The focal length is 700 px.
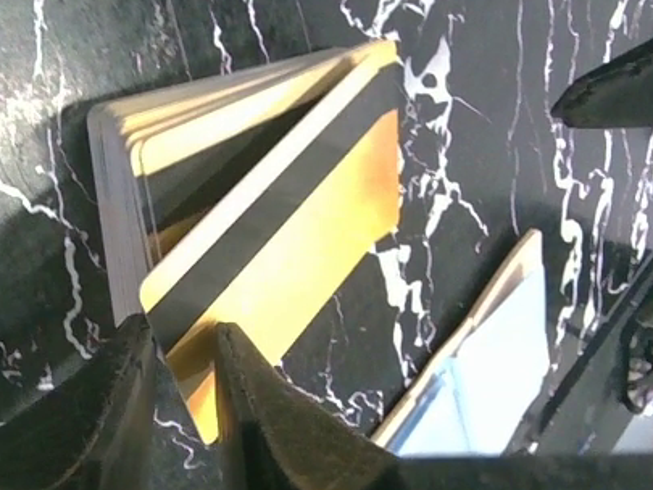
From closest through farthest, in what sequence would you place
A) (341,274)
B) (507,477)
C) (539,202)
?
(507,477) → (341,274) → (539,202)

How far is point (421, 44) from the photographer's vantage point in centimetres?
23.2

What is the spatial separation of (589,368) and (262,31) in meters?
0.392

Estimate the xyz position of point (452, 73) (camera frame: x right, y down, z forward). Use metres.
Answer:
(0.042, -0.059, 0.252)

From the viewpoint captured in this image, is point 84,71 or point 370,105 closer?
point 84,71

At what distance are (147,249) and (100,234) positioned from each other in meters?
0.020

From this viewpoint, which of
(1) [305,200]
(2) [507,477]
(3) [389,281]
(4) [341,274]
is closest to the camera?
(2) [507,477]

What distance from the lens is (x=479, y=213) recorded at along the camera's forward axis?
0.976ft

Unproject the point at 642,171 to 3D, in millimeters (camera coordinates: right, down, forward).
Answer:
(186, -44, 461)

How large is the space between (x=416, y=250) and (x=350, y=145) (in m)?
0.097

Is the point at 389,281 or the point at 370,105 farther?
the point at 389,281

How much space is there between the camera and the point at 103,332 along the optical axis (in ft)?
0.509

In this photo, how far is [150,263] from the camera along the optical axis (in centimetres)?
13.5

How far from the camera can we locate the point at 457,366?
30.0cm

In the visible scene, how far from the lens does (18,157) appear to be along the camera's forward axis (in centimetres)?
12.7

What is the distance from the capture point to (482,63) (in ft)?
0.877

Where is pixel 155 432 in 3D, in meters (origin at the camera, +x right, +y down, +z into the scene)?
(-0.045, 0.049, 0.178)

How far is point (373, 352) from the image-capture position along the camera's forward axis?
257mm

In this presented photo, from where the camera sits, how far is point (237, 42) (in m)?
0.167

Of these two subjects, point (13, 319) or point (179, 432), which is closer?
point (13, 319)

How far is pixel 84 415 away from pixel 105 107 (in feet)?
0.238

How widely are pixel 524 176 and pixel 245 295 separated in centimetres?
20.4

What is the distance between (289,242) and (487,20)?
144 mm
